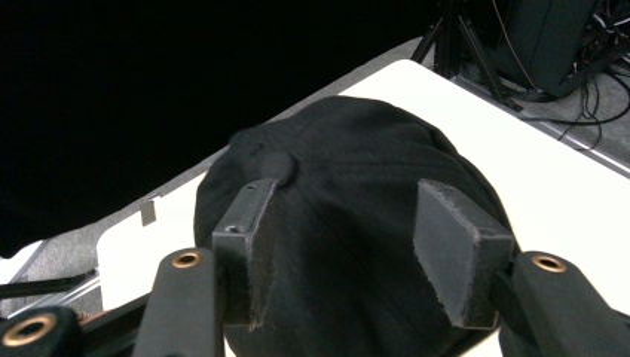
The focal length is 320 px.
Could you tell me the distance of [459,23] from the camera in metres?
1.285

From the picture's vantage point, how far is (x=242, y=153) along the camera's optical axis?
0.150 metres

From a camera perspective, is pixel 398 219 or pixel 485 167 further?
pixel 485 167

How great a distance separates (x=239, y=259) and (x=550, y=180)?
1.401 ft

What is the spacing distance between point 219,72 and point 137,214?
0.721 meters

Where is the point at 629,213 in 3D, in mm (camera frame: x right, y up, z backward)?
(331, -36, -336)

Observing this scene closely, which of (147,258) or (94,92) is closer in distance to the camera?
(147,258)

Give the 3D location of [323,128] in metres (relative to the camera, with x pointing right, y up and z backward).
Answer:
(0.004, 0.023, -0.147)

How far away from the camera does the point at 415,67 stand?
1.857 ft

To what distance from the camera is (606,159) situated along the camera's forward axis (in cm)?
110.1

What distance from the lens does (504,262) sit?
0.071 meters

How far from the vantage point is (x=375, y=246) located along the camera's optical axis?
13.7 centimetres

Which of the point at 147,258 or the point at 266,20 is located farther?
the point at 266,20

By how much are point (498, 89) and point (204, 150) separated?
1.236 metres

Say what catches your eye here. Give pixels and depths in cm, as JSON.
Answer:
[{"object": "cap", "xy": [349, 156], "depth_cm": 13.9}]

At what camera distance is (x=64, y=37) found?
827mm

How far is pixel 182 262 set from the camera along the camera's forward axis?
0.069 metres

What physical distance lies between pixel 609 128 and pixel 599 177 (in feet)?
3.666
